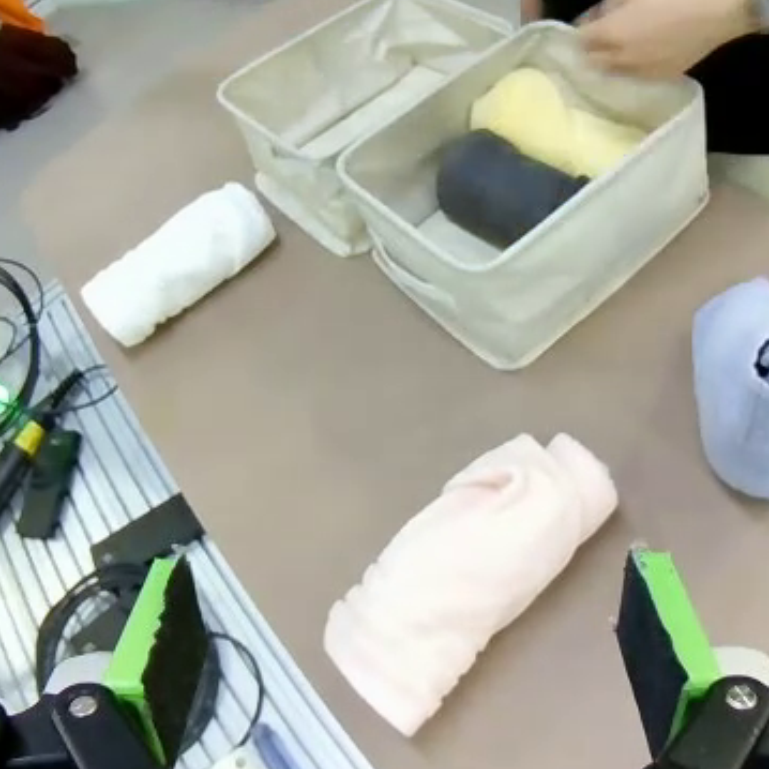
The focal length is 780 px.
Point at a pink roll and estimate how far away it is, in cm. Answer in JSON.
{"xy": [472, 573], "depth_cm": 50.1}
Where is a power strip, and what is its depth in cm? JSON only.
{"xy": [11, 444], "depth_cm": 94.0}
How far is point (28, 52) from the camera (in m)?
2.982
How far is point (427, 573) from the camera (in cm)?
50.6
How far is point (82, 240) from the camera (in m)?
0.958
